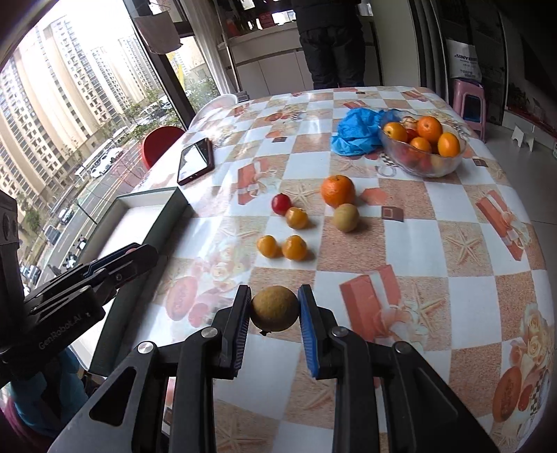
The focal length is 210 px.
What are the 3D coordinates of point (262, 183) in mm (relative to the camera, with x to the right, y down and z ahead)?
(-15, -75, 289)

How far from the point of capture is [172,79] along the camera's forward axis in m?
0.991

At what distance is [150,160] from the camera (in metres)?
0.872

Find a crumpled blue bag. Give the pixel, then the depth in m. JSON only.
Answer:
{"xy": [354, 130], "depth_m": 0.264}

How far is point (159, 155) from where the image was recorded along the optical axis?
2.985 feet

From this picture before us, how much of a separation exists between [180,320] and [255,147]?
306 mm

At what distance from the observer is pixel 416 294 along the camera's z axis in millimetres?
146

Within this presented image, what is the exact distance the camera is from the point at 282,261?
8.07 inches

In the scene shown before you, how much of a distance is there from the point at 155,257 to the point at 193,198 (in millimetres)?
196

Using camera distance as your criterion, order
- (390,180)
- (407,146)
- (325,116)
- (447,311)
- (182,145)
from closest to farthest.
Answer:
1. (447,311)
2. (407,146)
3. (390,180)
4. (325,116)
5. (182,145)

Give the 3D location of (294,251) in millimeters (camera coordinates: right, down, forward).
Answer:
(19, 11, 189)

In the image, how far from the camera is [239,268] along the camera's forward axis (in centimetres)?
21.4

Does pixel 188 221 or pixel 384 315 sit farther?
pixel 188 221

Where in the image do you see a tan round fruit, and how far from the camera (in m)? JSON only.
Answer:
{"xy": [274, 308], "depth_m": 0.100}

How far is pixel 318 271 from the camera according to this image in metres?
0.188

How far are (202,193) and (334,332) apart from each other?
0.302 m

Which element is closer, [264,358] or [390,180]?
[264,358]

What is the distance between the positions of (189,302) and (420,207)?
271 mm

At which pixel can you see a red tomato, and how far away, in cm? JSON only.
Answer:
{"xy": [281, 204], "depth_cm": 23.1}

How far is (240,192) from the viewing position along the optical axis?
0.291 metres
